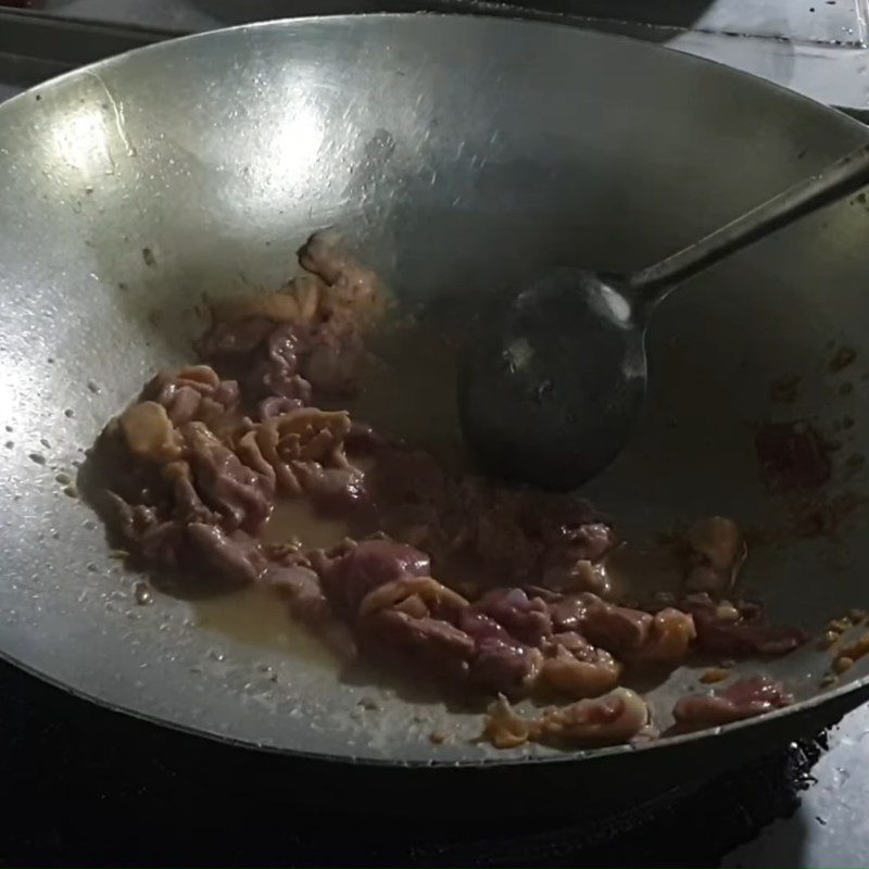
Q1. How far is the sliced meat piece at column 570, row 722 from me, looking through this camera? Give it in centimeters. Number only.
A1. 84.1

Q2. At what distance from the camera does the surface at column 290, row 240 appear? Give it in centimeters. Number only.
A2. 106.5

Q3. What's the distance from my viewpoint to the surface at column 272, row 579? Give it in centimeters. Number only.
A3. 91.7

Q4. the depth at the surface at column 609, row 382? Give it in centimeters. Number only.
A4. 93.4

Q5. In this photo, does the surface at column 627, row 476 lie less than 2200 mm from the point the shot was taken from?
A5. Yep

